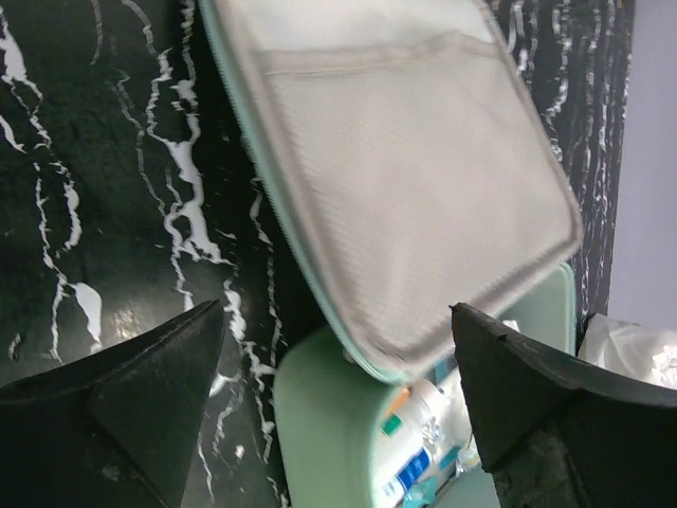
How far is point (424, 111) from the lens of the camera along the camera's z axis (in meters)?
0.239

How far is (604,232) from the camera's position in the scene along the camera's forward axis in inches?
25.26

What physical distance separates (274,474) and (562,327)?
26.5 cm

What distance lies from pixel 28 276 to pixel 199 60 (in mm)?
123

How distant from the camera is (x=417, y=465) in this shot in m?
0.304

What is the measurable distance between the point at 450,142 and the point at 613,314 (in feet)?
2.122

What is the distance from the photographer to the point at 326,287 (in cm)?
16.9

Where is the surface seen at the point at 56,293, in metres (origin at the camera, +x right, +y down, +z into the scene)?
(-0.119, 0.015, 0.171)

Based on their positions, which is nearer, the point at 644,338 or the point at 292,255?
the point at 292,255

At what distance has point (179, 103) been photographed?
19.4 centimetres

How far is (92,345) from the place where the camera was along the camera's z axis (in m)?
0.183

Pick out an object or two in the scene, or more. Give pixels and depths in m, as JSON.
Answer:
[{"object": "lid", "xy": [402, 181], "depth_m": 0.212}]

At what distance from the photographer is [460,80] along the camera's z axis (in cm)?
27.1

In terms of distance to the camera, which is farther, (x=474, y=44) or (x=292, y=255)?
(x=474, y=44)

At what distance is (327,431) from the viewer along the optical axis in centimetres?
21.7

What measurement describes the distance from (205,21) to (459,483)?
1.374 feet

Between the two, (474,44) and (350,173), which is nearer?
(350,173)

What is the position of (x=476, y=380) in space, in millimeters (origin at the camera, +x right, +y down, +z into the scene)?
(40, 36, 122)
